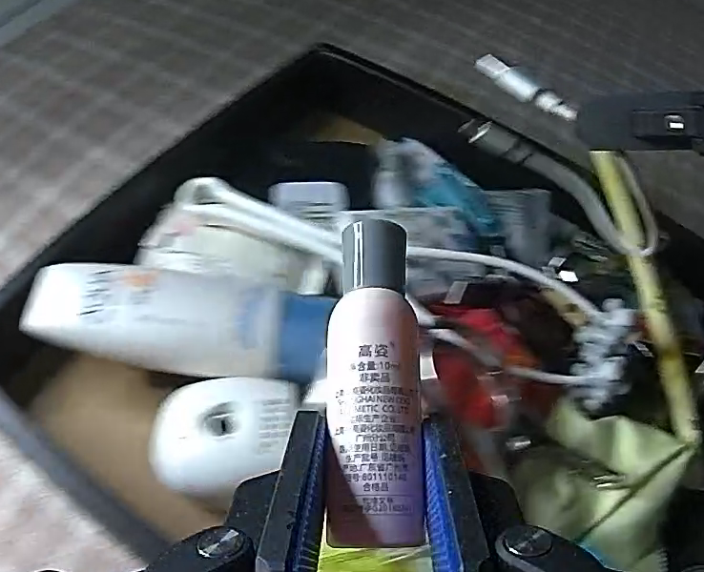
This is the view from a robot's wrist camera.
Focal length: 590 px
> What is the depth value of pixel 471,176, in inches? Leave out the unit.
15.4
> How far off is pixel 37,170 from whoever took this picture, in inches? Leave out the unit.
14.7
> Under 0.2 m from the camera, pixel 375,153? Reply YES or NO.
NO
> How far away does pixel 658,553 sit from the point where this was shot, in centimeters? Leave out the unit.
22.4
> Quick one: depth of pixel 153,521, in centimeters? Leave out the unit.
24.2
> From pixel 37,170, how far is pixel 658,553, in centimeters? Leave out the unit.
44.5
